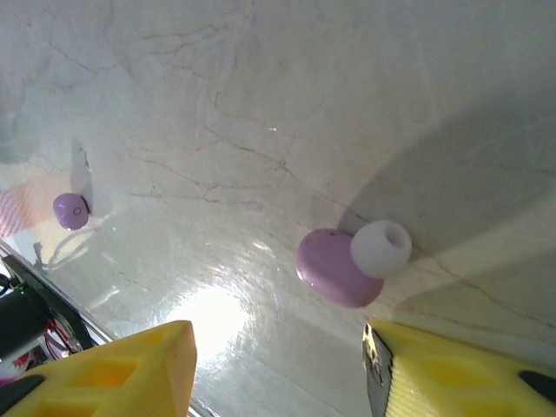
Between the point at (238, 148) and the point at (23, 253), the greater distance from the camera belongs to the point at (23, 253).
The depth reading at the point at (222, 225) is 0.12 metres.
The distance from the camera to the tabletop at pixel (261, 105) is 0.08 metres.
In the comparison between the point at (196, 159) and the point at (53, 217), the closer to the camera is the point at (196, 159).
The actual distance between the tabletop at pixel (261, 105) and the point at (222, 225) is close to 0.05 metres.
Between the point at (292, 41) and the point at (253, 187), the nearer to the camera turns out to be the point at (292, 41).
